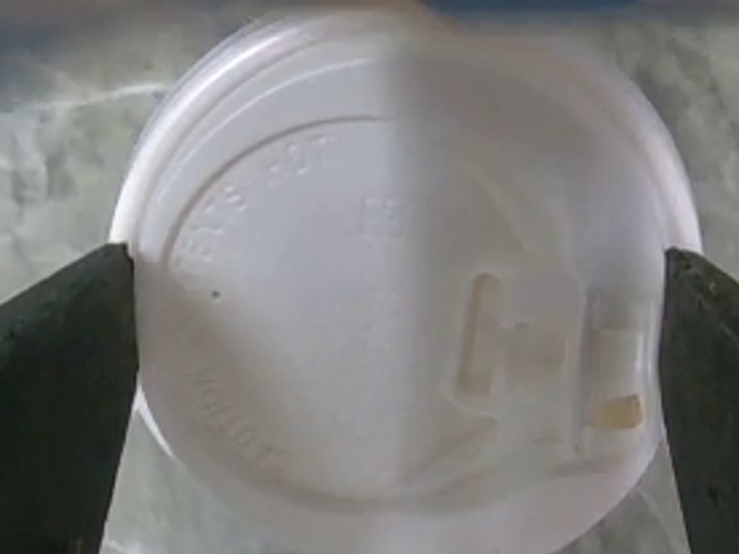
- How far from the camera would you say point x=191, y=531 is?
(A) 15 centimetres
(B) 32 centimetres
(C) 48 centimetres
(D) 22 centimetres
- (B) 32 centimetres
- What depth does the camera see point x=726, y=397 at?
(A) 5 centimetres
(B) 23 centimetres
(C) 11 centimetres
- (C) 11 centimetres
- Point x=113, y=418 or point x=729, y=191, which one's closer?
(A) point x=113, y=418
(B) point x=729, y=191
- (A) point x=113, y=418
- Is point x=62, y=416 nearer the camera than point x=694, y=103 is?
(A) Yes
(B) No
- (A) Yes
